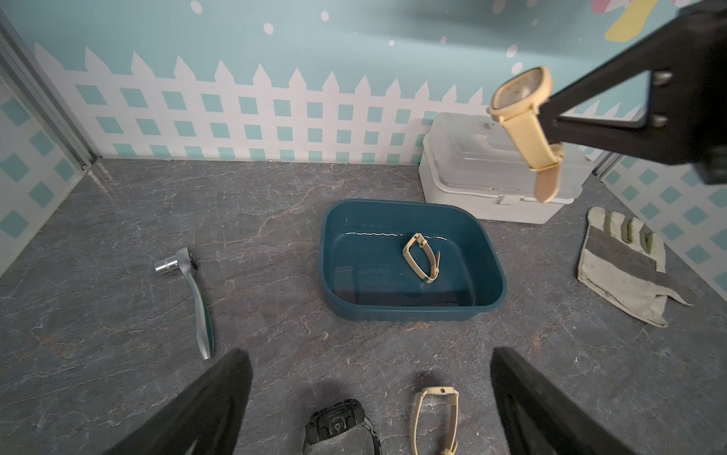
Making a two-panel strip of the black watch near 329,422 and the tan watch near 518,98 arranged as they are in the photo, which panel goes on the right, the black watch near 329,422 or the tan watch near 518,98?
The tan watch.
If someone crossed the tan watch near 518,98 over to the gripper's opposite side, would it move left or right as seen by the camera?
Left.
